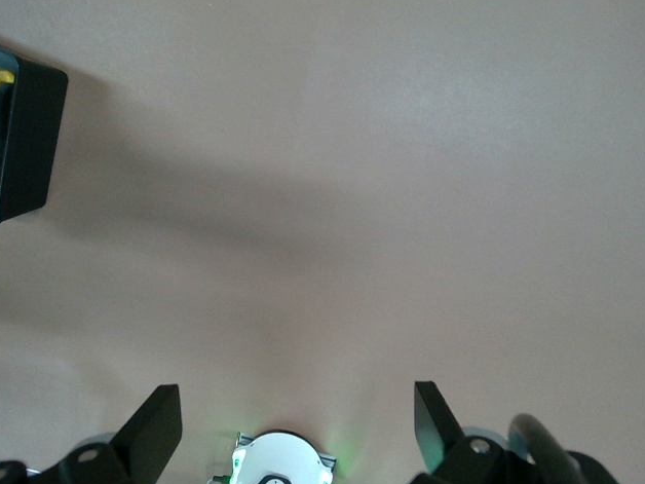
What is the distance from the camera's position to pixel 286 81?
559 millimetres

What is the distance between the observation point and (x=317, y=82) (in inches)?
21.84

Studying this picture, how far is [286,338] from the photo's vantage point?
667mm

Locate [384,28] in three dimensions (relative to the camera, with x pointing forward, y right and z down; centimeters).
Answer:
(52.7, 8.3, -28.4)

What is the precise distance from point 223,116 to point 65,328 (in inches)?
19.09

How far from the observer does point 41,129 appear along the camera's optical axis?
0.566 metres

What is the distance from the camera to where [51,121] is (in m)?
0.582

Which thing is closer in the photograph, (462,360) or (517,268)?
(517,268)

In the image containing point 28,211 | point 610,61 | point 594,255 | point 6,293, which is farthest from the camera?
point 6,293

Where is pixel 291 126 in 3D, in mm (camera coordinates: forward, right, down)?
(575, -45, -166)

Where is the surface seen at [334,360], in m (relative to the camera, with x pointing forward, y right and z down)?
(0.667, 0.020, 0.199)

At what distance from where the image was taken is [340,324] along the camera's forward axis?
2.128 ft

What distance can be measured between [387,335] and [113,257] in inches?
18.65

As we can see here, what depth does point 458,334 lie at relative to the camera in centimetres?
63.0

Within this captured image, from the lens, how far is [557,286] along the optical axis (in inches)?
23.31

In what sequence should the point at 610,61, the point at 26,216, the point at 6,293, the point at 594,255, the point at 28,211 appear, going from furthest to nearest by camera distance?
1. the point at 6,293
2. the point at 26,216
3. the point at 28,211
4. the point at 594,255
5. the point at 610,61

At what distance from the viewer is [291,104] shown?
0.566 m

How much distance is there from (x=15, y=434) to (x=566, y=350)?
1037mm

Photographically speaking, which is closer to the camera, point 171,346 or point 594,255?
point 594,255

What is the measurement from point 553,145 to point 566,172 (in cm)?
4.3

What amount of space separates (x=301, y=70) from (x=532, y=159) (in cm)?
34.5

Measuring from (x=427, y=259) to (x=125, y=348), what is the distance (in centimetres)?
55.0
